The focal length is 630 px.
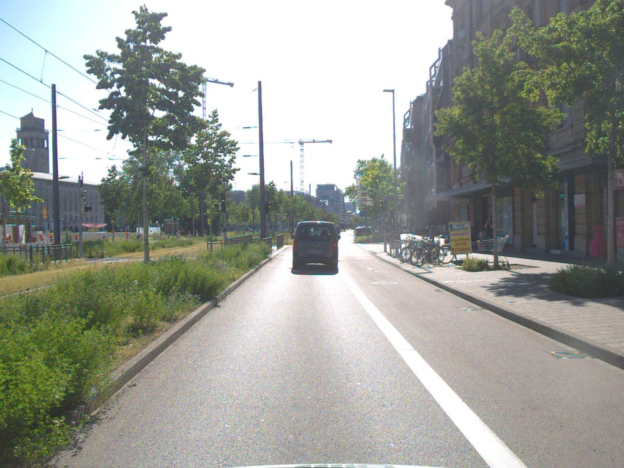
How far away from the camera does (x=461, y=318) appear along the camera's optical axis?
445 inches

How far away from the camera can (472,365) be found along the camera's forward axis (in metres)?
7.35

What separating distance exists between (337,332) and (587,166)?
15765 millimetres

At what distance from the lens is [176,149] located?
13817 millimetres

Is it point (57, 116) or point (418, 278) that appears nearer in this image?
point (418, 278)

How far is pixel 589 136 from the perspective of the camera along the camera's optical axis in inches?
592

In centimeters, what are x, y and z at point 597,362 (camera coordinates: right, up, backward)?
(343, -148, -759)

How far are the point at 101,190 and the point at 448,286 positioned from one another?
35223 mm

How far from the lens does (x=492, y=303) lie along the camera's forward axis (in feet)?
41.4

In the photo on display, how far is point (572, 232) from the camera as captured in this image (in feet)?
86.9

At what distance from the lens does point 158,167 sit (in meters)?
13.4

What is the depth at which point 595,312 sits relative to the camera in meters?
10.5

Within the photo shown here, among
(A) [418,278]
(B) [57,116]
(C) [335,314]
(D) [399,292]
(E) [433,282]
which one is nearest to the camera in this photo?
(C) [335,314]

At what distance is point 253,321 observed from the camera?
1061 centimetres

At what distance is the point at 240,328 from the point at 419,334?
2748 mm

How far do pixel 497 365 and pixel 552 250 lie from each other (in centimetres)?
2227

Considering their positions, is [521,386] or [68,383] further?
[521,386]

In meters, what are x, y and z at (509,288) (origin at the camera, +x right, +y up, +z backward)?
(4.63, -1.21, -14.79)

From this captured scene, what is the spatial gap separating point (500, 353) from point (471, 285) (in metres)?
8.18

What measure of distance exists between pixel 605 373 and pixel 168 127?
32.6 ft

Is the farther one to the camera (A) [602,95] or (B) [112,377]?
(A) [602,95]

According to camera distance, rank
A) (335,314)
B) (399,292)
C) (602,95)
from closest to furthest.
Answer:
1. (335,314)
2. (602,95)
3. (399,292)

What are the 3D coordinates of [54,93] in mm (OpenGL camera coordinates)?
(-15069, 7825, -36810)
